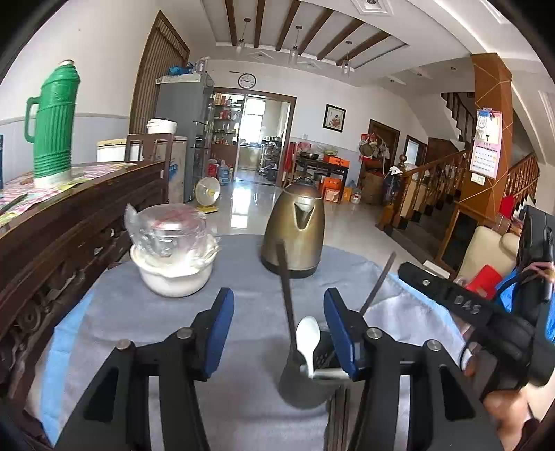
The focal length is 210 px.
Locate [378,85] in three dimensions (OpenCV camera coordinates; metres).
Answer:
(2.360, -3.534, 3.611)

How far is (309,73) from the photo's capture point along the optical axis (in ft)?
11.57

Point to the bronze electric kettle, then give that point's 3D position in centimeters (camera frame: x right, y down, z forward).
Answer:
(295, 229), at (3.8, -1.7, 45.7)

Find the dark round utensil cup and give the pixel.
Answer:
(304, 385)

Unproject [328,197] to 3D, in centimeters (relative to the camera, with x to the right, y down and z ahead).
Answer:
(101.0, -79.1, 411.7)

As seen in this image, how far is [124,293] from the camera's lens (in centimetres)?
33.2

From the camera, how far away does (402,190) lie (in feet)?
8.97

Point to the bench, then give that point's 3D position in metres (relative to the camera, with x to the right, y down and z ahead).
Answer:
(243, 323), at (-0.060, 0.149, 0.347)

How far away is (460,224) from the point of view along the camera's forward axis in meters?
1.73

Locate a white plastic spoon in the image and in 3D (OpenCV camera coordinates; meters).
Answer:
(308, 338), at (0.032, 0.105, 0.202)

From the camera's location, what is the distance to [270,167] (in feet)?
15.24

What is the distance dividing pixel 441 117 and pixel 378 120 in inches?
64.42

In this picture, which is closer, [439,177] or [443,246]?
[443,246]

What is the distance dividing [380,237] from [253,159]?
321.1 cm

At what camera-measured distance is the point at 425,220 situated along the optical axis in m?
2.68

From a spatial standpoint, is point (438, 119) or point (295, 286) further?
point (438, 119)

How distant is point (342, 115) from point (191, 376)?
5.01 metres

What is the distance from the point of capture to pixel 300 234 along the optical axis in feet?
1.51

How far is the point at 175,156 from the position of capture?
78.10 inches

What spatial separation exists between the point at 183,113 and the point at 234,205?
4.937 ft
